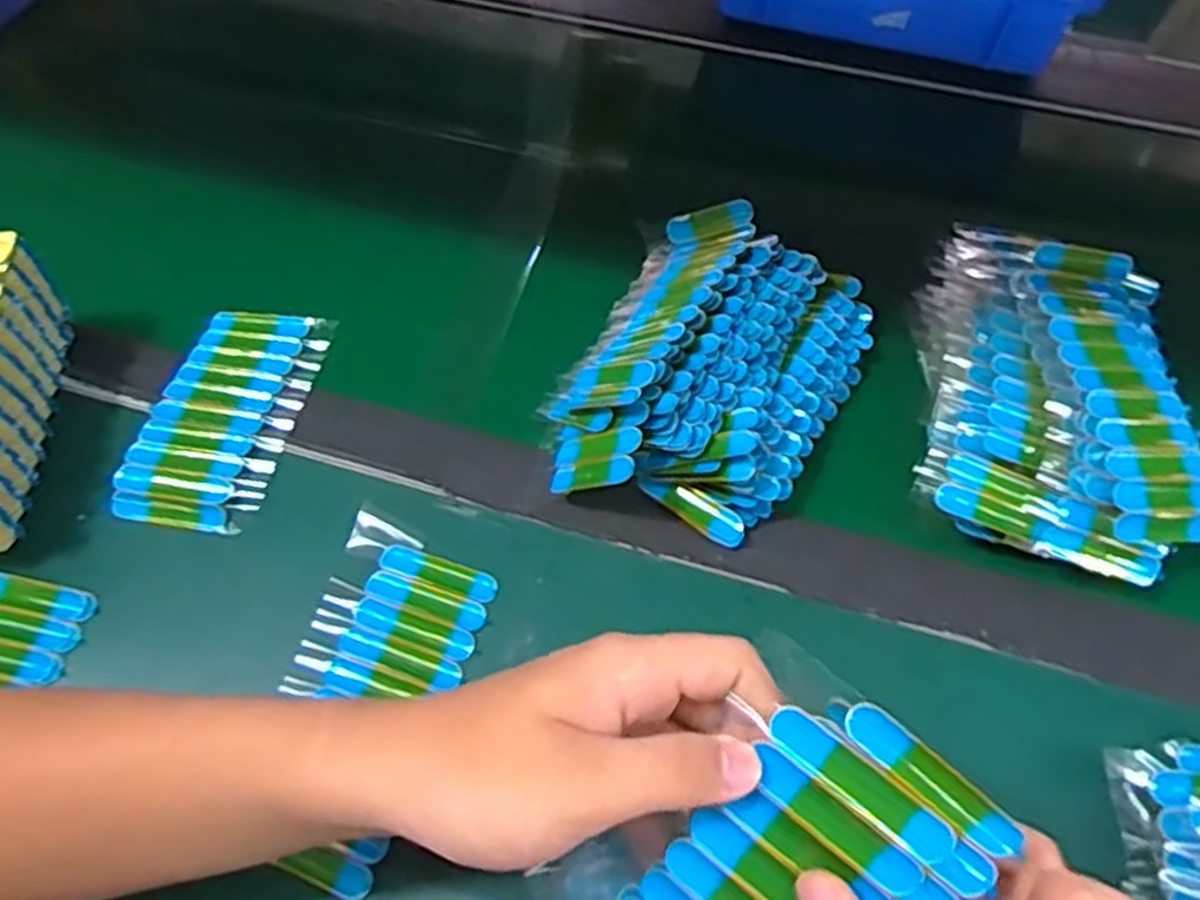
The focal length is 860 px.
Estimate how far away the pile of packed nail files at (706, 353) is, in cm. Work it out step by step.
Endpoints: (750, 204), (552, 492)
Real size ≈ 19.7 cm
Size in the image = √((750 - 552)² + (492 - 204)²) = 349 px
Depth = focal length · real size / size in the image = 860 · 19.7 / 349 = 48.5 cm
